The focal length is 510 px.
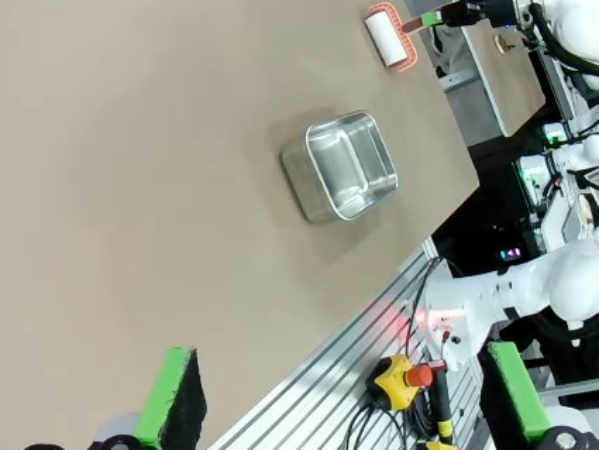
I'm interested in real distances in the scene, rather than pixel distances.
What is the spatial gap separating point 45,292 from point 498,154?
6.533ft

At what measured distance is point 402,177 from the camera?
0.878m

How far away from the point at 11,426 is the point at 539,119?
3079 mm

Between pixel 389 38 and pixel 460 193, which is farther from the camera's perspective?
pixel 460 193

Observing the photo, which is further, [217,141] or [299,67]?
[299,67]

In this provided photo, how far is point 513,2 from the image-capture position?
0.800 meters

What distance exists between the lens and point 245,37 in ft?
2.125

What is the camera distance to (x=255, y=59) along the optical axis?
655mm

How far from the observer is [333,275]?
26.19 inches

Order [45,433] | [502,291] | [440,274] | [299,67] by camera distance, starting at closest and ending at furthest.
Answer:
[45,433], [299,67], [502,291], [440,274]

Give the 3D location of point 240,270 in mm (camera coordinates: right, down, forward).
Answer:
(-64, 49, 548)

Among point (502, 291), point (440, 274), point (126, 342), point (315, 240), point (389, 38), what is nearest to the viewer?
point (126, 342)

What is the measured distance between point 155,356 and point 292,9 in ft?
1.847

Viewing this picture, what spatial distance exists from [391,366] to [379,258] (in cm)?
26.1

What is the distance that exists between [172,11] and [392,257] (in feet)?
1.574

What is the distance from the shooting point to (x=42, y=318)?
0.373 metres

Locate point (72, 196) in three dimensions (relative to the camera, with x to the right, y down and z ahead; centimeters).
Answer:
(-20.0, -2.4, 42.0)

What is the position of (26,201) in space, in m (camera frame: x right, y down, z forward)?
(-0.228, -0.019, 0.385)

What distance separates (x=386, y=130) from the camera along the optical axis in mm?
874

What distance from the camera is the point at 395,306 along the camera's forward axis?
3.387 feet

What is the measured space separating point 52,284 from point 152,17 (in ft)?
1.045

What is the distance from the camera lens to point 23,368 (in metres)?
0.349

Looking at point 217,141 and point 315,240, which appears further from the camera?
point 315,240
